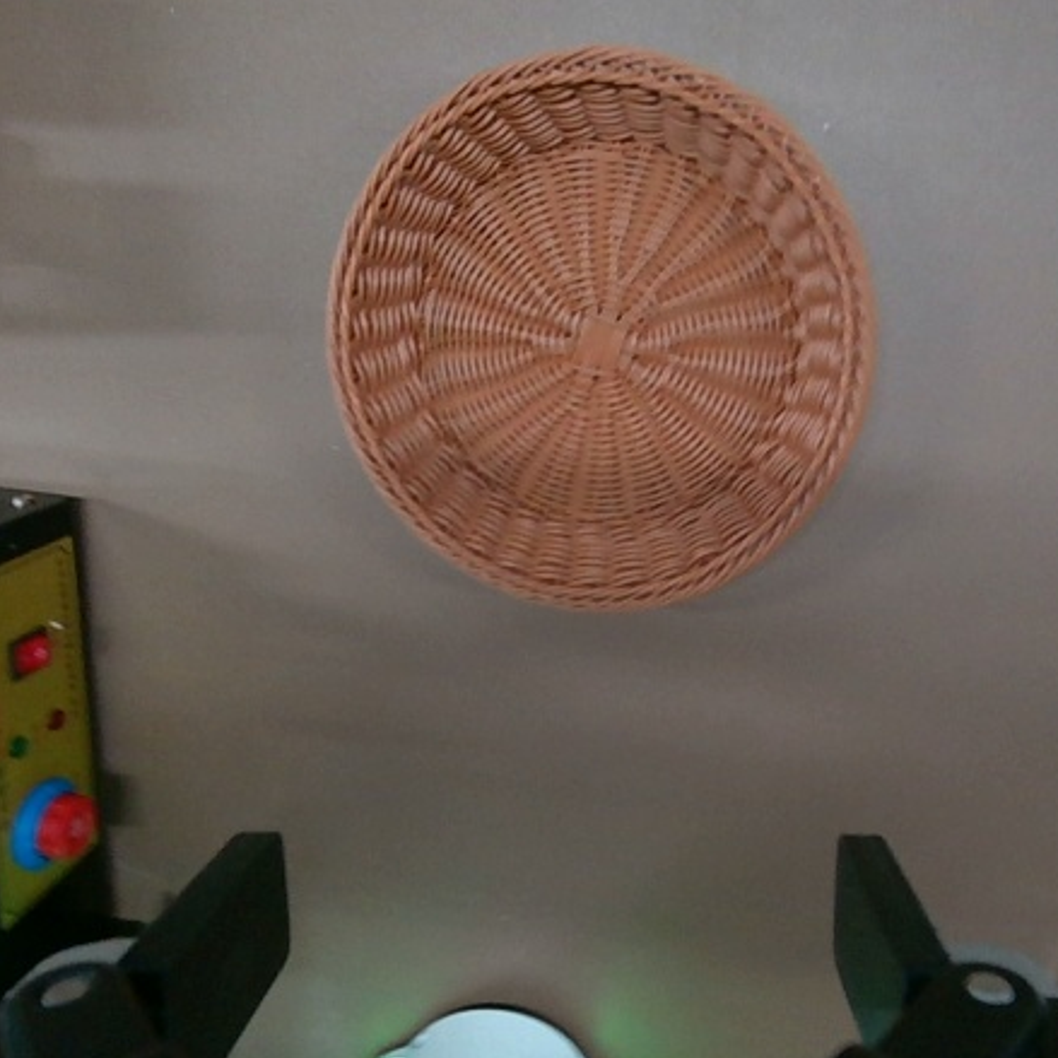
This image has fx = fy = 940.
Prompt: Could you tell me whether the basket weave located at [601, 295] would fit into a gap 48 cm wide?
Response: Yes.

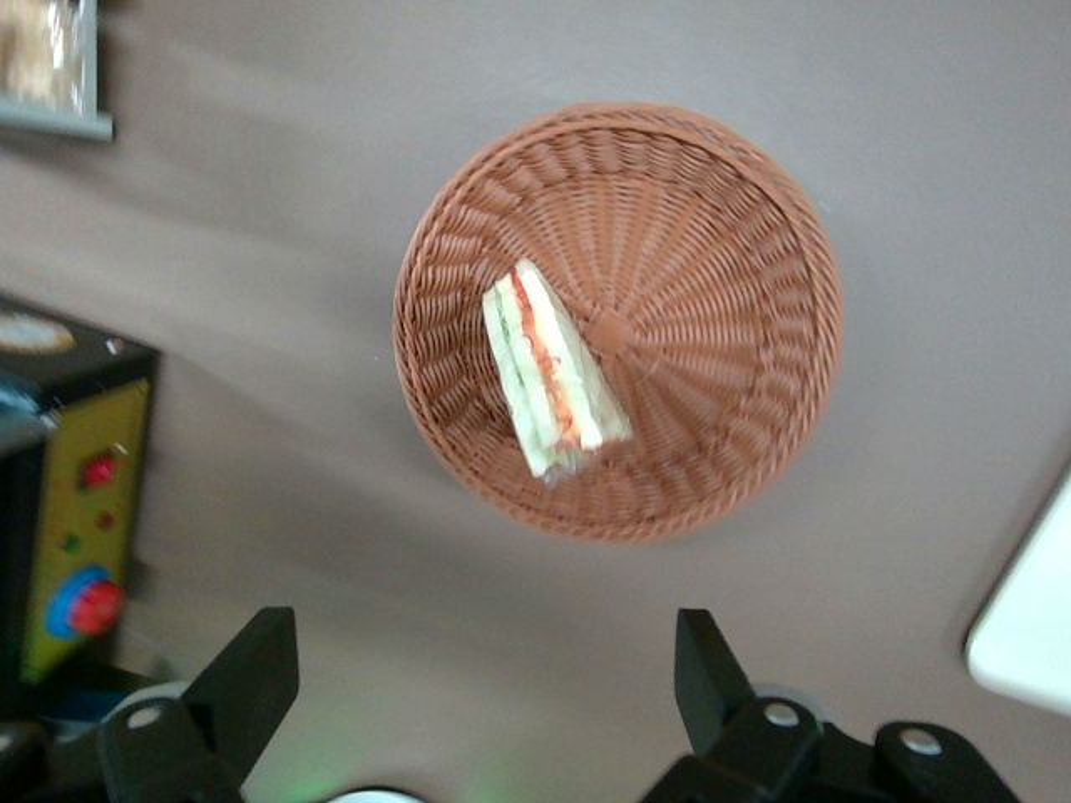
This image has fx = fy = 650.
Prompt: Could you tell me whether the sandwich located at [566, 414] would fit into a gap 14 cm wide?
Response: Yes.

